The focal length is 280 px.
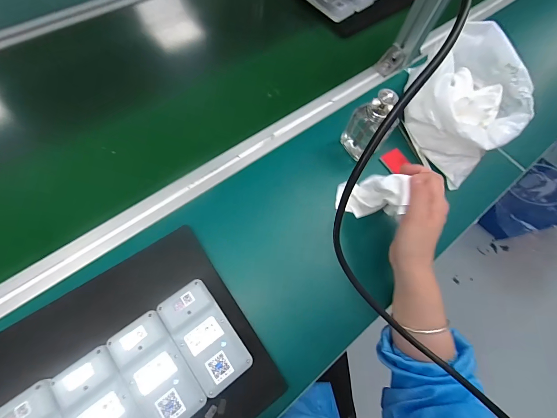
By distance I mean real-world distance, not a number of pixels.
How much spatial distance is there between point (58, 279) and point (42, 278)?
20mm

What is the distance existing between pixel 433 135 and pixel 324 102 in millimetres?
192

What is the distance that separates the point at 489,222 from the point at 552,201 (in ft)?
0.780

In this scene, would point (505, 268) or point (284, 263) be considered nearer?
point (284, 263)

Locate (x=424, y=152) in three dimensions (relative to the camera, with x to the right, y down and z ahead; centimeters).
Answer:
(25.3, -9.7, 48.6)

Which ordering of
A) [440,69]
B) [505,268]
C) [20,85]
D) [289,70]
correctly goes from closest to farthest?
[440,69] → [20,85] → [289,70] → [505,268]

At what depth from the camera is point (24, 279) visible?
0.365 metres

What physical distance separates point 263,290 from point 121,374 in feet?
0.603

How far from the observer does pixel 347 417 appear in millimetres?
548

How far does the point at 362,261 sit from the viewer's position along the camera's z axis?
430mm

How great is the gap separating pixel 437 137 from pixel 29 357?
620mm

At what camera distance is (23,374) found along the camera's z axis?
31.3 centimetres

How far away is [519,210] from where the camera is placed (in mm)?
992

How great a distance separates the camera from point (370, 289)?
415 millimetres

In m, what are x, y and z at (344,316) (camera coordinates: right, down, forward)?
(0.089, 0.144, 0.378)

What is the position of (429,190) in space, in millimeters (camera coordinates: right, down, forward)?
(176, -21, 327)

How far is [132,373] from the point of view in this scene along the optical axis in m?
0.312

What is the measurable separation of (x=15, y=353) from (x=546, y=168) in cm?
127.4

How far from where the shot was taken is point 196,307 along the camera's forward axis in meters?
0.342

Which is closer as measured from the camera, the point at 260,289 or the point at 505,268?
the point at 260,289

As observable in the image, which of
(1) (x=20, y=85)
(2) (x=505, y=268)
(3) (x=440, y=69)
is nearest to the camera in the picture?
(3) (x=440, y=69)

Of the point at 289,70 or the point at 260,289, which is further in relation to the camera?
the point at 289,70

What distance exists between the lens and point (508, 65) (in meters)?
0.421
